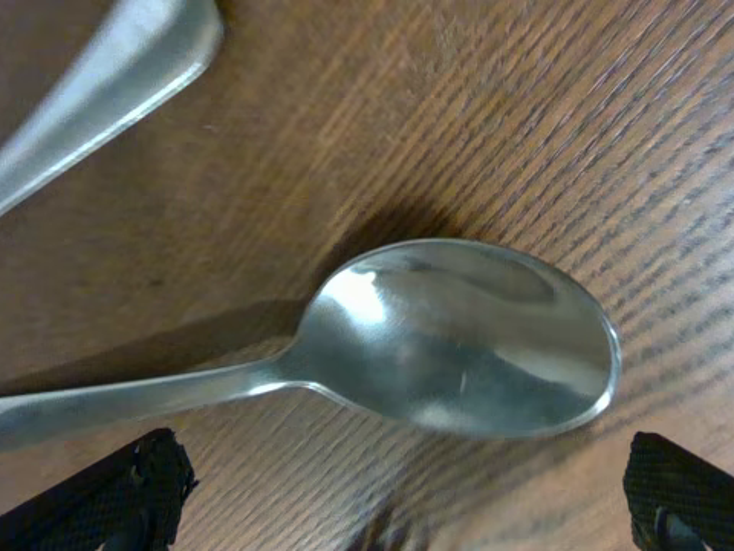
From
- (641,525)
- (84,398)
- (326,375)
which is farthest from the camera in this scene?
(84,398)

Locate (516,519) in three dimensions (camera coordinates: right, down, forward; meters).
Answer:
(0.035, 0.057, 0.113)

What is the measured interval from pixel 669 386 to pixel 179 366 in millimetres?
111

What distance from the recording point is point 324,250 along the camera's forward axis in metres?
0.11

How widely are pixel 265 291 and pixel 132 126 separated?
0.149 feet

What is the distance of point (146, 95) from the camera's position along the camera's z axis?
0.11 metres

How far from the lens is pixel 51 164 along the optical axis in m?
0.12

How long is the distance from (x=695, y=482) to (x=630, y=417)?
0.096 feet

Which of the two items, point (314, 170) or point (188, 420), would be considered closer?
point (314, 170)

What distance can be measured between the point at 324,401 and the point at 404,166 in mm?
58

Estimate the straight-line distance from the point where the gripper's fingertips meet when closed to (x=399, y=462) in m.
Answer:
0.02

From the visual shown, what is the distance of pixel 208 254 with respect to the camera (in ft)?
0.37

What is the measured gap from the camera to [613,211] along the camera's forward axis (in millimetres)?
89

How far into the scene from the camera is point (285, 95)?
0.326 ft

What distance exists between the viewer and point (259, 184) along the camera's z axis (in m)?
0.11

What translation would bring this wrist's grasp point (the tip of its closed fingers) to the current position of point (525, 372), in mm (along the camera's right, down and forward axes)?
(26, -15, 5)

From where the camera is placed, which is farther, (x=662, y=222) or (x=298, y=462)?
(x=298, y=462)

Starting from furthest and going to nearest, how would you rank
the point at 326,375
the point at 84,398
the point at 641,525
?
the point at 84,398, the point at 326,375, the point at 641,525

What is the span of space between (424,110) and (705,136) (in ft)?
0.16

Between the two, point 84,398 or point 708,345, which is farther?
point 84,398

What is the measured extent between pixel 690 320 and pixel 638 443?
0.03 metres

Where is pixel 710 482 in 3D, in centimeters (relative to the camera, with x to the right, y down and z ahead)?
(5.0, 3.0, 6.8)

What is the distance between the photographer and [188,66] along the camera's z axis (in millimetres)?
103

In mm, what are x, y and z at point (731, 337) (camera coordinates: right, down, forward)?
(69, 12, 89)

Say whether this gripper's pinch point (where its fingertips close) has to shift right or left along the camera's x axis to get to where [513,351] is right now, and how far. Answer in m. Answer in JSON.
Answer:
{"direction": "right", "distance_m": 0.023}

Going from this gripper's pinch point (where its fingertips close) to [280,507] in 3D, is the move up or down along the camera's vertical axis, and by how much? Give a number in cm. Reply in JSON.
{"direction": "down", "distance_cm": 2.6}

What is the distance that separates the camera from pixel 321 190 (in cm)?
10.3
